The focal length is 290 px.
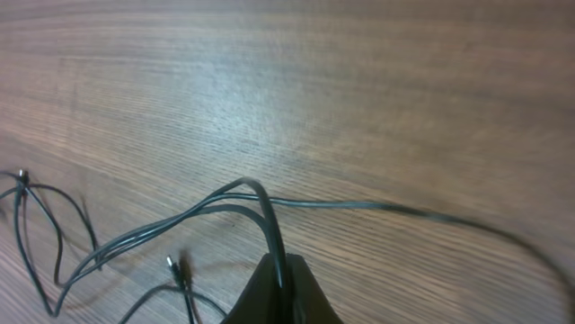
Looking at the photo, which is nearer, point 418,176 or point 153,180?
point 418,176

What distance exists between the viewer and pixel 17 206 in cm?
33.0

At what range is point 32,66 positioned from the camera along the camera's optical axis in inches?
13.22

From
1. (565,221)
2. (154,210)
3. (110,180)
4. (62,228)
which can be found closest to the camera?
(565,221)

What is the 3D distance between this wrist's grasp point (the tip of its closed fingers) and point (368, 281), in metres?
0.10

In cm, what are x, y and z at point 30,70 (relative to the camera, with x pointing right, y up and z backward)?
(-29.6, 10.6, -33.7)

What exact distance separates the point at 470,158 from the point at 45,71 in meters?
0.42

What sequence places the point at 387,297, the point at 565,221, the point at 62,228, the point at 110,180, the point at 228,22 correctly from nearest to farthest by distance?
the point at 565,221, the point at 387,297, the point at 228,22, the point at 110,180, the point at 62,228

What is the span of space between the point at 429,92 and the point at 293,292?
0.14 metres

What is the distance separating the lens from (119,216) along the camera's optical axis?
0.854 ft

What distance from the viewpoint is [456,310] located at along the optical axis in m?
0.15

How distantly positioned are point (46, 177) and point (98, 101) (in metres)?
0.11

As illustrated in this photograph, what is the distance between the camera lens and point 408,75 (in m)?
0.17

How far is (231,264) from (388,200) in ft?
0.39

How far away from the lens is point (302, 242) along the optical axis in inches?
7.44

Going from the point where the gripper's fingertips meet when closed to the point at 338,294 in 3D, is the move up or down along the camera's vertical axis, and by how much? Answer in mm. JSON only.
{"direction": "down", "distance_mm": 47}

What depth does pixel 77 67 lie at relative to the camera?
0.985ft

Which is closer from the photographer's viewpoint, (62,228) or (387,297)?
(387,297)

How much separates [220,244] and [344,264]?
0.09 meters

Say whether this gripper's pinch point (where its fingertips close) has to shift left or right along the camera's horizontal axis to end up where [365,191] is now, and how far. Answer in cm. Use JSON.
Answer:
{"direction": "right", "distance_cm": 4.9}

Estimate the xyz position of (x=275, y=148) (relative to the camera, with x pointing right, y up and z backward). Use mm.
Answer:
(-6, 9, -201)

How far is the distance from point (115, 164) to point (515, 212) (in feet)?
0.98

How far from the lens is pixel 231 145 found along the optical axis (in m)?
0.22

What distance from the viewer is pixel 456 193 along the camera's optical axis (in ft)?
0.51

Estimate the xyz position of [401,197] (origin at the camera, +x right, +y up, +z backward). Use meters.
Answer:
(0.067, -0.021, -0.166)

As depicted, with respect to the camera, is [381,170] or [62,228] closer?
[381,170]

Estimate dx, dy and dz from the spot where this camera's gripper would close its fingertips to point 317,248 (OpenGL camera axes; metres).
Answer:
(0.021, -0.020, -0.090)
